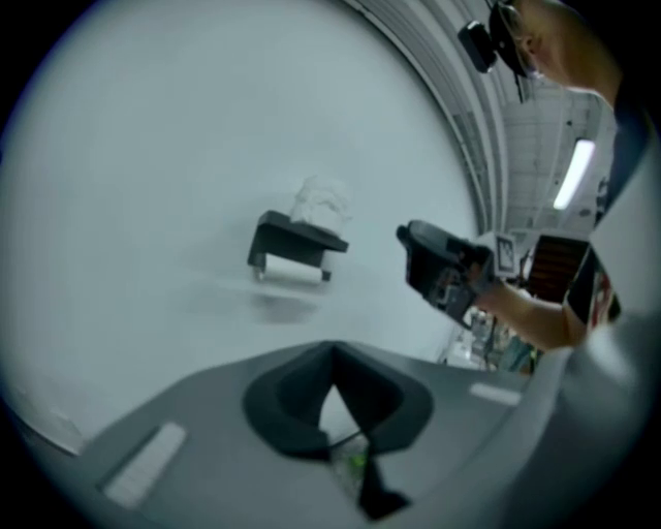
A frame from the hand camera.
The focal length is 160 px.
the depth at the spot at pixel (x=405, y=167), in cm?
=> 58.3 cm
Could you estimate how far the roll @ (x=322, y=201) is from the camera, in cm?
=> 26.3 cm
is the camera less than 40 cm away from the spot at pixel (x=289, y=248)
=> yes
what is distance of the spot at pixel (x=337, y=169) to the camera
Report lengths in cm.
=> 38.8 cm
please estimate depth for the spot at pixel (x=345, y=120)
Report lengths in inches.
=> 14.9 in
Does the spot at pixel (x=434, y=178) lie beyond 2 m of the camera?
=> no
